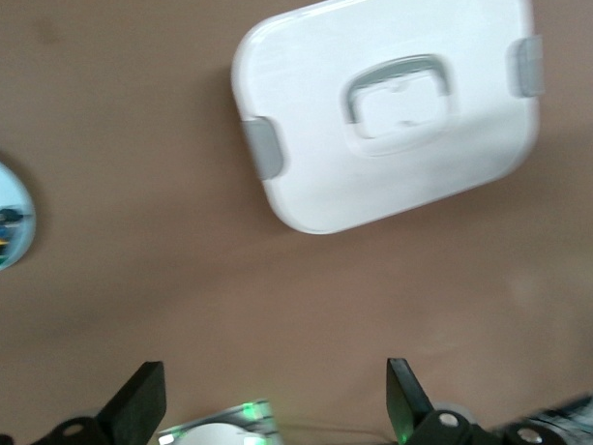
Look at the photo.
Point (139, 4) is at a depth of forty-eight centimetres.
From the viewpoint of this photo, point (35, 98) is forty-nine centimetres away.
The range from the camera to point (283, 40) is thirty-eight centimetres.
Relative to the camera, point (313, 414) sits at a depth of seventy-two centimetres.
